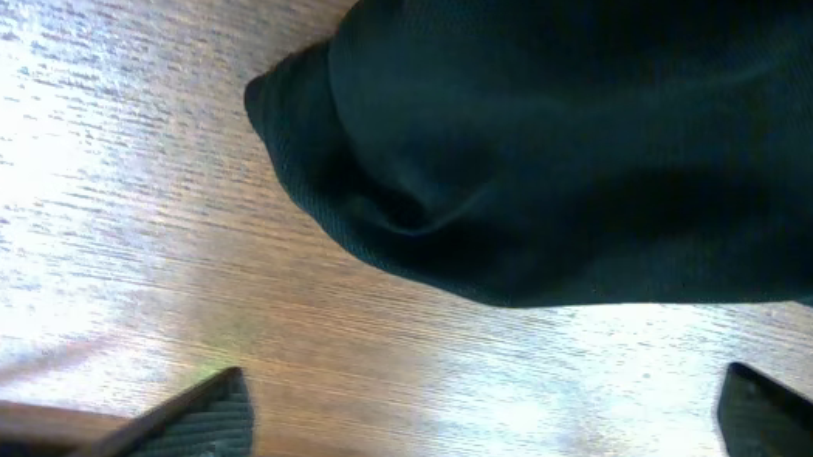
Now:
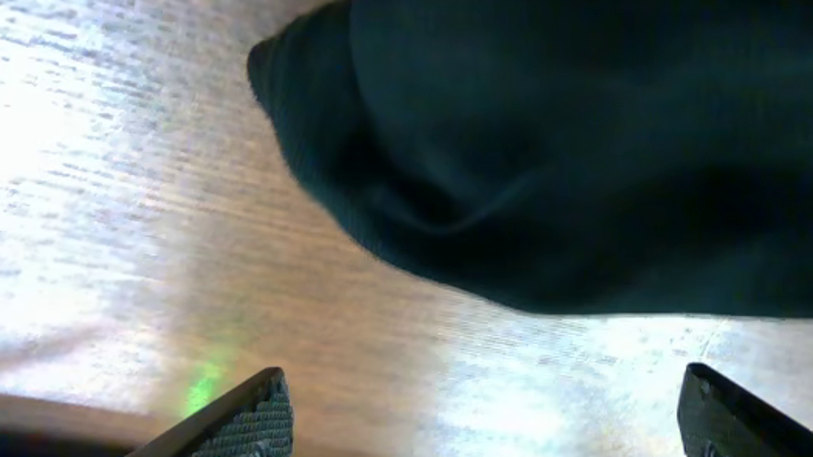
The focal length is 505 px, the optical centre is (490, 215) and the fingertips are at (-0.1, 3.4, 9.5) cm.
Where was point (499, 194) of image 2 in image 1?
[463, 201]
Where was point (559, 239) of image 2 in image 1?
[517, 237]
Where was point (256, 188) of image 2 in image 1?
[253, 203]
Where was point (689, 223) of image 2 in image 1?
[627, 220]
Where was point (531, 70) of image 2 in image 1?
[480, 94]
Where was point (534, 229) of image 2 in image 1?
[494, 229]
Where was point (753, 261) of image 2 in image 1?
[684, 250]
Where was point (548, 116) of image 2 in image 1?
[498, 132]
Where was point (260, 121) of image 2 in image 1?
[256, 144]
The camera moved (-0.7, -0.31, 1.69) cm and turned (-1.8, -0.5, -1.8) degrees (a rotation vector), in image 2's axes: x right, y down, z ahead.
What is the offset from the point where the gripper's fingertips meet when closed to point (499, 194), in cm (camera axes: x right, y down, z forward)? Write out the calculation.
In image 1: (463, 201)
Lens distortion: small
With the camera's turn undone = (463, 201) rotated by (1.8, 0.5, 1.8) degrees = (468, 184)
Parallax in x = 468 - 499 = -31 px
Pixels from centre = 468 - 490 = -22 px
Depth = (focal length * move right - pixels from centre * move ahead) / parallax = (505 * (-0.7) - (-22) * 1.69) / (-31) = (-353.5 - (-37.18)) / (-31) = -316.32 / (-31) = 10.2 cm
Right of the camera = (x - centre x) * depth / focal length = (499 - 490) * 10.2 / 505 = 0.2 cm
Down from the camera = (y - centre y) * depth / focal length = (194 - 215) * 10.2 / 505 = -0.4 cm
Offset = (right, down, depth) - fingertips = (0.2, -0.4, 10.2) - (-0.1, 3.4, 9.5) = (0.3, -3.8, 0.7) cm
Between the fingers? no
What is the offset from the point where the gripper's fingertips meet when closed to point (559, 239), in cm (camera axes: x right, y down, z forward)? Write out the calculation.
In image 1: (517, 237)
Lens distortion: small
With the camera's turn undone = (517, 237) rotated by (1.8, 0.5, 1.8) degrees = (521, 222)
Parallax in x = 521 - 559 = -38 px
Pixels from centre = 521 - 490 = 31 px
Depth = (focal length * move right - pixels from centre * move ahead) / parallax = (505 * (-0.7) - 31 * 1.69) / (-38) = (-353.5 - 52.39) / (-38) = -405.89 / (-38) = 10.7 cm
Right of the camera = (x - centre x) * depth / focal length = (559 - 490) * 10.7 / 505 = 1.5 cm
Down from the camera = (y - centre y) * depth / focal length = (239 - 215) * 10.7 / 505 = 0.5 cm
Offset = (right, down, depth) - fingertips = (1.5, 0.5, 10.7) - (-0.1, 3.4, 9.5) = (1.6, -2.9, 1.2) cm
Between the fingers? no
